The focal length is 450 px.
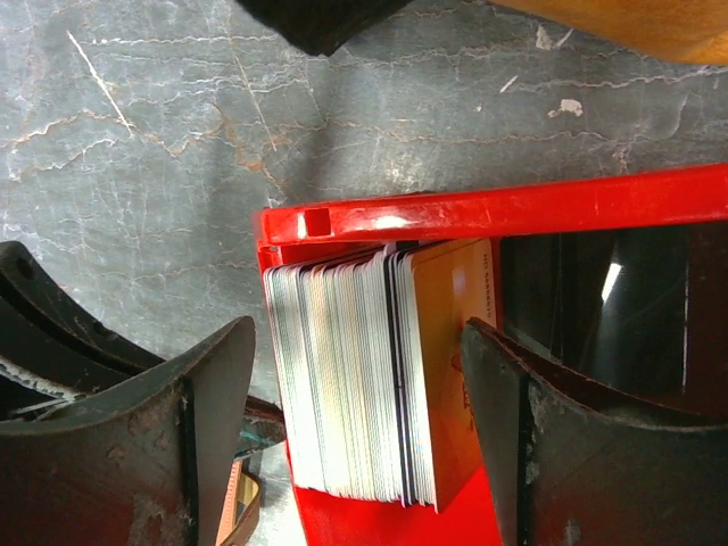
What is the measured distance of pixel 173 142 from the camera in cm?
22.5

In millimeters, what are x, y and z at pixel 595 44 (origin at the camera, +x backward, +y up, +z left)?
(-150, 78, -79)

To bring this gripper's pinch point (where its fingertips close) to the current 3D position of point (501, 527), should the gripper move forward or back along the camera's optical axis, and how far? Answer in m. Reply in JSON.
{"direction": "back", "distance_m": 0.038}

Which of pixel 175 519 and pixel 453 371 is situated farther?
pixel 453 371

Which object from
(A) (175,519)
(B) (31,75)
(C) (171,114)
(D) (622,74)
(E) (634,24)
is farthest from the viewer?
(B) (31,75)

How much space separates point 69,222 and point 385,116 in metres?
0.208

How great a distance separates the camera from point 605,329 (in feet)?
0.541

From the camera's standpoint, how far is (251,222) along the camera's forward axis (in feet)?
0.712

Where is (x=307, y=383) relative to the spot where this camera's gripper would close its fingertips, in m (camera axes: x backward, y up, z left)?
(-0.007, -0.021, 0.017)

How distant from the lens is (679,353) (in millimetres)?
156

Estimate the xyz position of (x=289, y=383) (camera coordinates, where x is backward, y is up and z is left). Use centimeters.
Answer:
(-16.0, -3.9, 2.6)

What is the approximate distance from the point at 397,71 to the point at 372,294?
0.312 ft

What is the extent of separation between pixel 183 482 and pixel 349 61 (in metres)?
0.163

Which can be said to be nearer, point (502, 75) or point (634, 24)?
point (634, 24)

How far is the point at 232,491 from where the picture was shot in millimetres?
246

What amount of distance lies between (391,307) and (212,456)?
6.4 cm

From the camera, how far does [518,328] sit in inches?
6.98

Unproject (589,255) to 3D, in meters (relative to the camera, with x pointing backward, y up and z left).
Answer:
(-0.162, 0.007, -0.083)

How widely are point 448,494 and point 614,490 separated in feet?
0.324

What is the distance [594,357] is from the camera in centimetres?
16.8

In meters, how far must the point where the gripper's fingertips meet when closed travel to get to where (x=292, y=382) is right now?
0.032

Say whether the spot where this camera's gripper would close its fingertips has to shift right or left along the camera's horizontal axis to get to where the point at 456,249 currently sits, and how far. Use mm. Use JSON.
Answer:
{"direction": "right", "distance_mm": 34}

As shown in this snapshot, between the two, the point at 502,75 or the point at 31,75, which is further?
the point at 31,75

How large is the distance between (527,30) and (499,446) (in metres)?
0.139

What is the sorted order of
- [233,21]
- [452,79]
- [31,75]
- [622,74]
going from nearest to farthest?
[622,74]
[452,79]
[233,21]
[31,75]

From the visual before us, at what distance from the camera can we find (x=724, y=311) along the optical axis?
14.9 cm

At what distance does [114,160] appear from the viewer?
0.800 ft
